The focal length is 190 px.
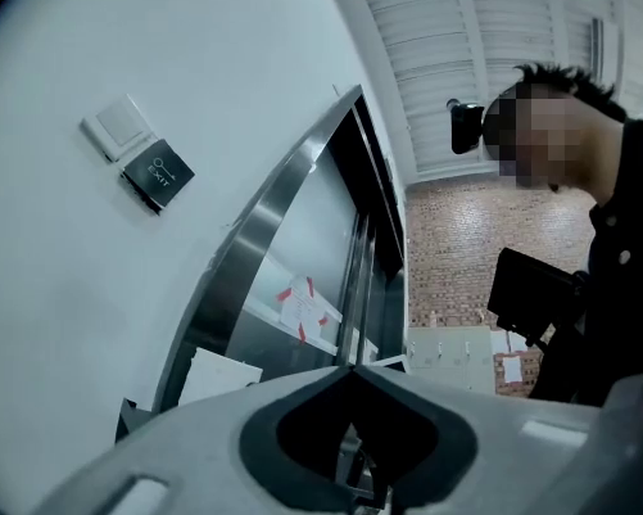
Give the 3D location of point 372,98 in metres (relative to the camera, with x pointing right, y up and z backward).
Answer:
(0.803, 2.872, -2.885)

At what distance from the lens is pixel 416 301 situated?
8.070 feet

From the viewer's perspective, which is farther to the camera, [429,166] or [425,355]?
[429,166]

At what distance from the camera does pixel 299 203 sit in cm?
92.9

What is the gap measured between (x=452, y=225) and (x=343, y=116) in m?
3.016

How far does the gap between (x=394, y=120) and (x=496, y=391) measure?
483.0 centimetres

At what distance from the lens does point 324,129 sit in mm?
704

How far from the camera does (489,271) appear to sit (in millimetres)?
2131

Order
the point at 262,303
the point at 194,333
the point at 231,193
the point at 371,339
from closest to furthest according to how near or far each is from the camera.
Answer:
the point at 194,333 < the point at 231,193 < the point at 262,303 < the point at 371,339

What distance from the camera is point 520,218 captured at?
2313mm

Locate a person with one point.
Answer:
[637, 233]

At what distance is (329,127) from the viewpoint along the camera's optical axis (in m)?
0.754

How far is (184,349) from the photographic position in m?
0.229

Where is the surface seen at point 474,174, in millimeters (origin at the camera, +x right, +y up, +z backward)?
(3502, 2083, -3569)

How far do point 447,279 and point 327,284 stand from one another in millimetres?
2233

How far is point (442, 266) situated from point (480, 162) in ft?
11.231

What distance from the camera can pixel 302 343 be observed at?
0.791 meters

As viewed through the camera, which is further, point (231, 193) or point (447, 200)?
point (447, 200)
